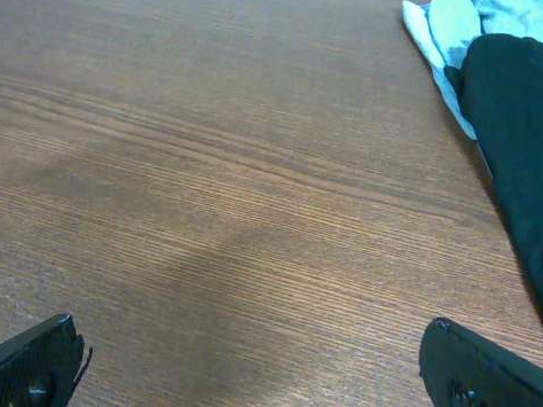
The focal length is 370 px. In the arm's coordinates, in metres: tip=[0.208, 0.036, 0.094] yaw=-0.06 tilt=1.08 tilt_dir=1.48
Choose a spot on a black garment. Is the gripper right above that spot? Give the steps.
Black garment: pixel (540, 101)
Where the gripper would land: (234, 402)
Offset right in the picture ≈ 0.226 m
Offset up in the picture ≈ 0.202 m
Picture right, in the arm's axes = (cos(yaw), sin(yaw)) = (cos(-0.06), sin(-0.06)) = (0.998, -0.060)
Picture up, in the arm's axes = (-sin(yaw), cos(yaw)) = (0.060, 0.998)
Move = offset right × picture right + offset up × picture up = 0.226 × (0.998, -0.060) + 0.202 × (0.060, 0.998) = (0.238, 0.188) m
New position = tip + move = (0.208, 0.036) + (0.238, 0.188) = (0.446, 0.224) m
Distance to move = √(0.238² + 0.188²) = 0.303 m
Lined up (within 0.02 m)? 0.303 ≥ 0.02, so no
